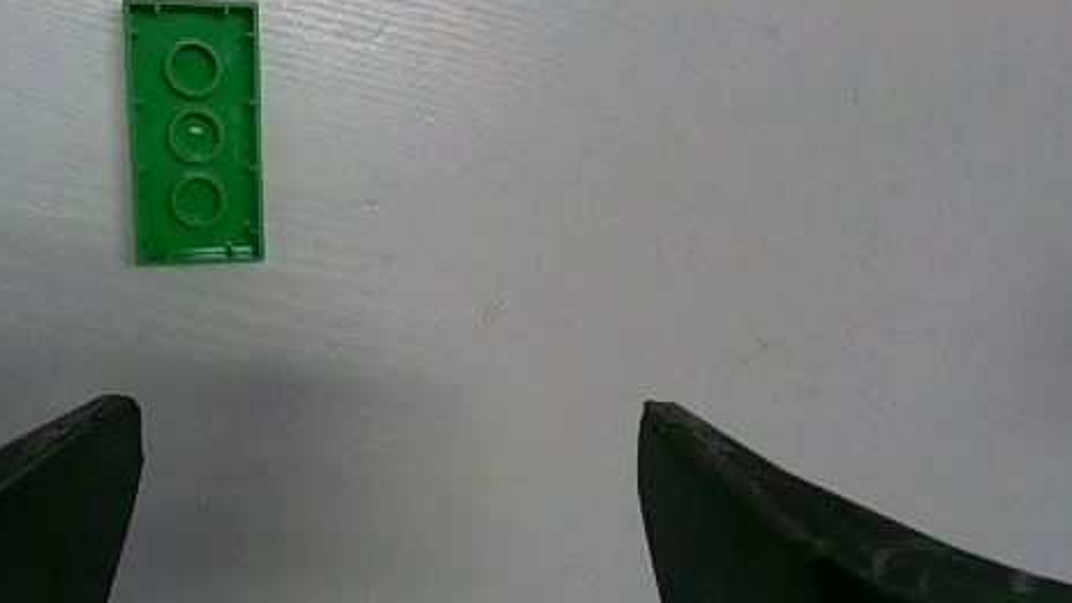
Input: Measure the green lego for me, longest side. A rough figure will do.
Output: 6 cm
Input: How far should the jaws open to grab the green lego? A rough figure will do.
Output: 3 cm
